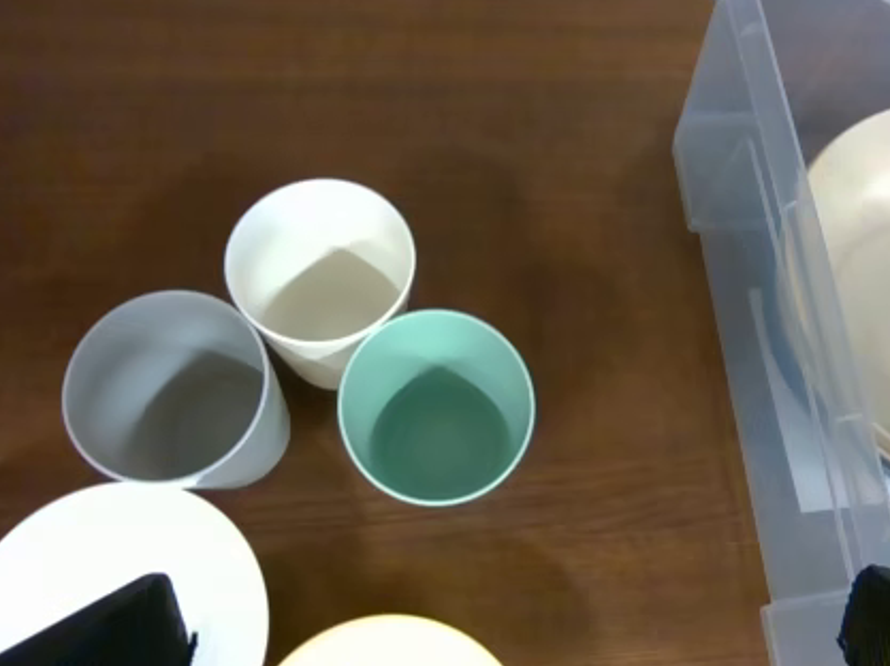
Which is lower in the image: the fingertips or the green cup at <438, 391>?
the fingertips
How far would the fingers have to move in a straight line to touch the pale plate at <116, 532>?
about 10.4 inches
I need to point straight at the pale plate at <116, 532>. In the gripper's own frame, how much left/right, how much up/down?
left by 6.8 inches, down by 4.7 inches
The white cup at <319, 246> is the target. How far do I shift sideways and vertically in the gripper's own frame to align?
left by 3.8 inches, down by 0.9 inches
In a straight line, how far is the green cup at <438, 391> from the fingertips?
about 9.9 inches
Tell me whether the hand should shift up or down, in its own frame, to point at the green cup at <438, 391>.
down
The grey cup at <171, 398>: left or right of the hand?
left
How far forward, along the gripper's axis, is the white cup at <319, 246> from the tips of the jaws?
about 9.9 inches
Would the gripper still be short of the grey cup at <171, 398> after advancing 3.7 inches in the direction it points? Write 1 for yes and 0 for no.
1
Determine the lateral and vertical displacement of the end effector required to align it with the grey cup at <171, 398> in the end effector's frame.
left by 6.4 inches, down by 3.3 inches
